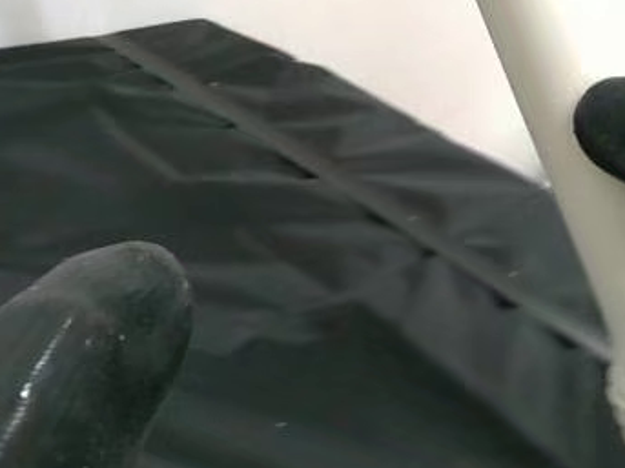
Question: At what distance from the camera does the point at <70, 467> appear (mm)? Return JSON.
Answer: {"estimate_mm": 66}

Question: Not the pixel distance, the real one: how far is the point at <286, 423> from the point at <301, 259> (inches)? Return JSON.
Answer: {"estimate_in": 5.1}

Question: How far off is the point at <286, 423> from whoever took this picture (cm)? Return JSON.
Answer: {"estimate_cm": 31.0}

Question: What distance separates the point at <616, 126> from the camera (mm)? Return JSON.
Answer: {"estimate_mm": 140}

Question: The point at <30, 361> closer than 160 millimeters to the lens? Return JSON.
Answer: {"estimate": true}

